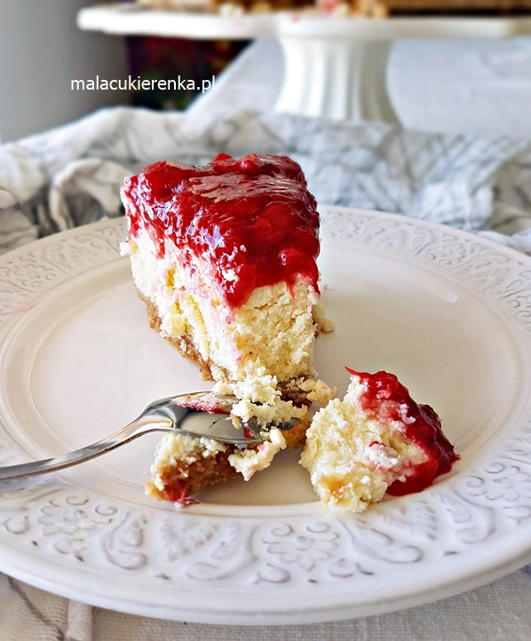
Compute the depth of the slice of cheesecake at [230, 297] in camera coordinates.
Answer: Approximately 42.7 centimetres
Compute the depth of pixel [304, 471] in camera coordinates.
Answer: Approximately 40.1 centimetres
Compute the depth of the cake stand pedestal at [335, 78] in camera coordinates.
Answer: Approximately 73.1 centimetres
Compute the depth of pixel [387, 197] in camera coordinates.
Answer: Approximately 60.5 centimetres
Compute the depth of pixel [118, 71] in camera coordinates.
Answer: Approximately 105.9 centimetres
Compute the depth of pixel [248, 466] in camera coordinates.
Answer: Approximately 39.1 centimetres
